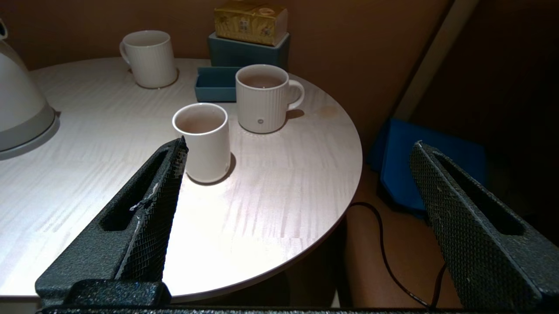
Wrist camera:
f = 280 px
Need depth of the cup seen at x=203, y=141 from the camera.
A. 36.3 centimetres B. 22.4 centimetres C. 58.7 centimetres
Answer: A
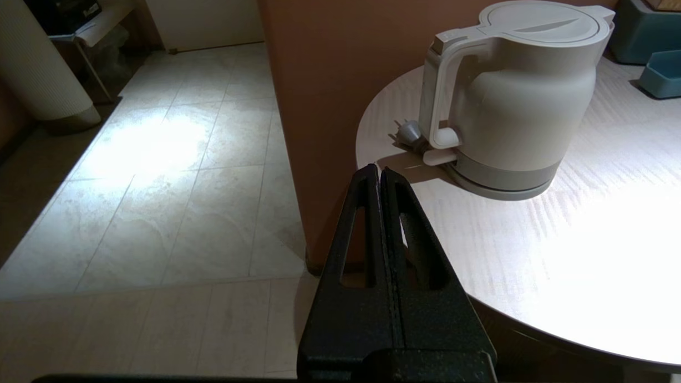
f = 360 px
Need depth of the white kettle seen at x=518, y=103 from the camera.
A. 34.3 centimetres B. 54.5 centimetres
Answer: A
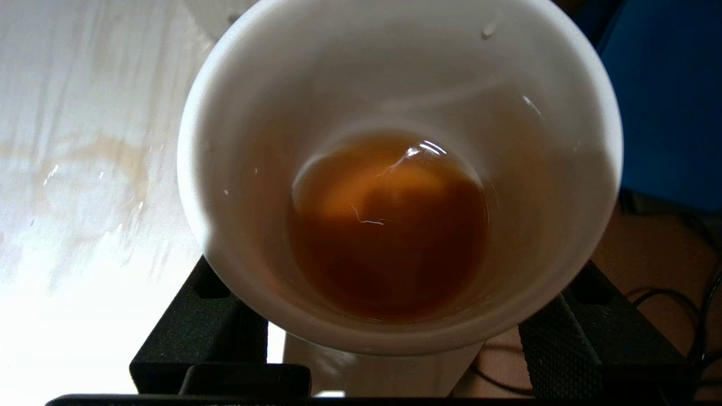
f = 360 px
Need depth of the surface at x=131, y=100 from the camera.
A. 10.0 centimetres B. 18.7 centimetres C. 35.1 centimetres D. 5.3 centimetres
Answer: B
